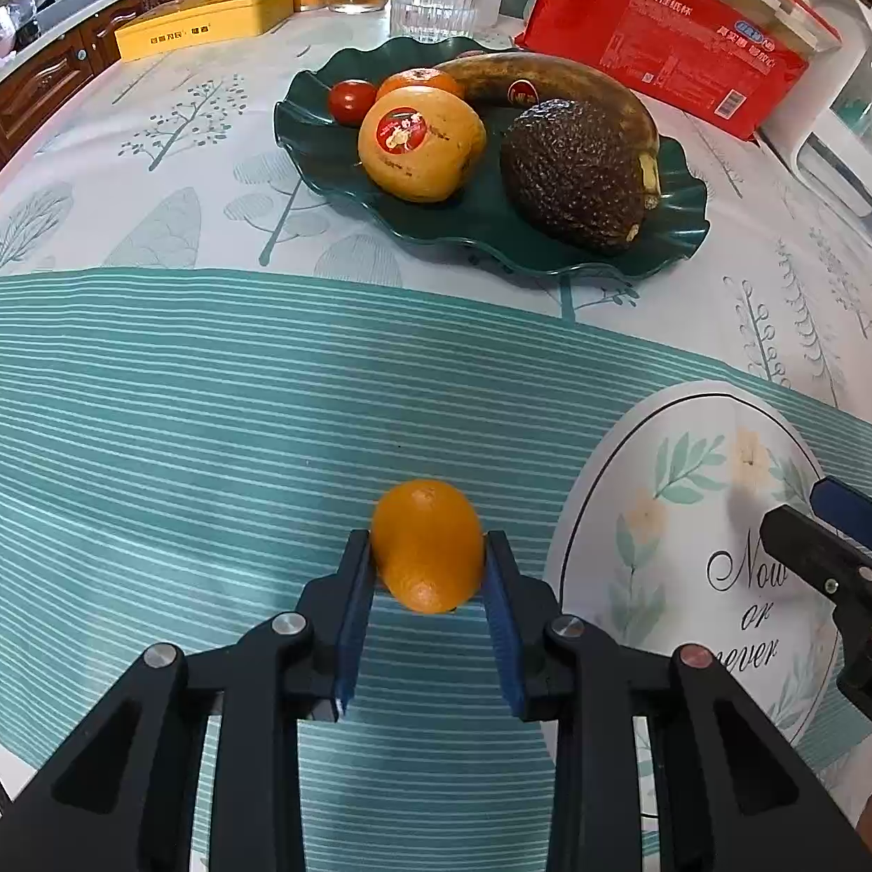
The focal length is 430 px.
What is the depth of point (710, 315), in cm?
18.1
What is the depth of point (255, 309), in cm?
15.2
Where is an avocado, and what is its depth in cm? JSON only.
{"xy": [575, 173], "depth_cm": 13.3}
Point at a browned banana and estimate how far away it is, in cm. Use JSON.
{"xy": [564, 87], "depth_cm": 14.6}
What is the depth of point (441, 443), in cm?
14.3
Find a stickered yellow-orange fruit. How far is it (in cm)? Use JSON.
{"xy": [422, 145], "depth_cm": 13.5}
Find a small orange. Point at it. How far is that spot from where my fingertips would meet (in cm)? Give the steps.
Where the fingertips would meet: at (420, 548), depth ≈ 13.1 cm
Small orange: at (427, 545), depth ≈ 10.3 cm
Forward = object depth - fingertip depth = 10.3 - 13.1 = -2.8 cm
Right of the fingertips ≈ 0.2 cm
Down from the fingertips ≈ -0.8 cm
Distance = √(forward² + right² + down²) = √((-2.8)² + 0.2² + (-0.8)²) = 2.9 cm
